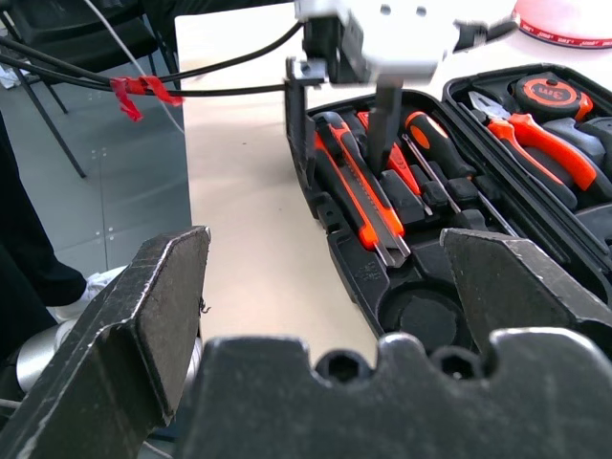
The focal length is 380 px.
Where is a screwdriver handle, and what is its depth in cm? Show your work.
Pixel: (426, 133)
Opposite edges: (428, 156), (449, 138)
Apparent size = sqrt((449 - 428)^2 + (156 - 138)^2) = 28 px
Physical size ≈ 1.7 cm
Distance from the camera = focal length * physical size / apparent size = 380 * 1.7 / 28 = 23.1 cm
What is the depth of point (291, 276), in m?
0.225
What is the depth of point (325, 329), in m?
0.202
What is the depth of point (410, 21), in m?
0.149
